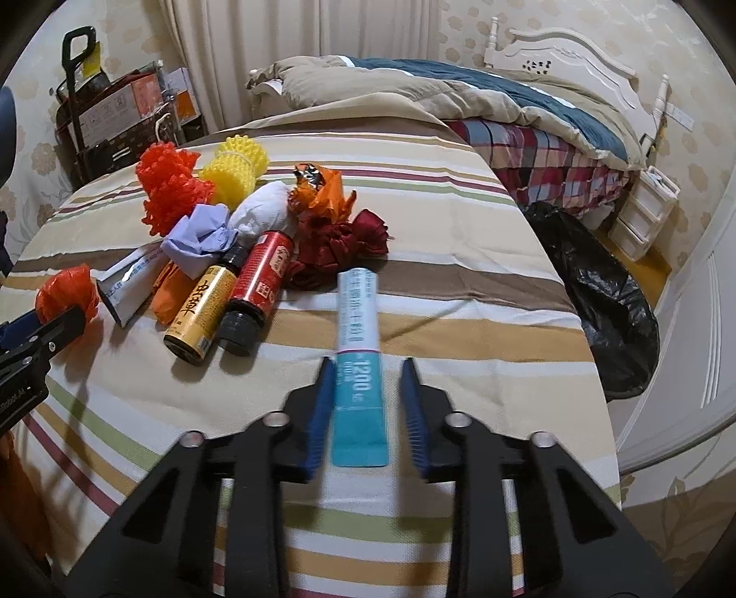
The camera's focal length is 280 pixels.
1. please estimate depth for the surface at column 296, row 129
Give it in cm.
33.6 centimeters
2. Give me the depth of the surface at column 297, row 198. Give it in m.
0.160 meters
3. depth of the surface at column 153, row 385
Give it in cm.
11.4 centimeters
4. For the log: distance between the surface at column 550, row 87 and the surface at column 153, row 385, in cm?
216.4 centimeters
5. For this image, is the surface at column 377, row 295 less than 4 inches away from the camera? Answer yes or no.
No
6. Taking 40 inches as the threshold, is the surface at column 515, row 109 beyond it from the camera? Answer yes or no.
No
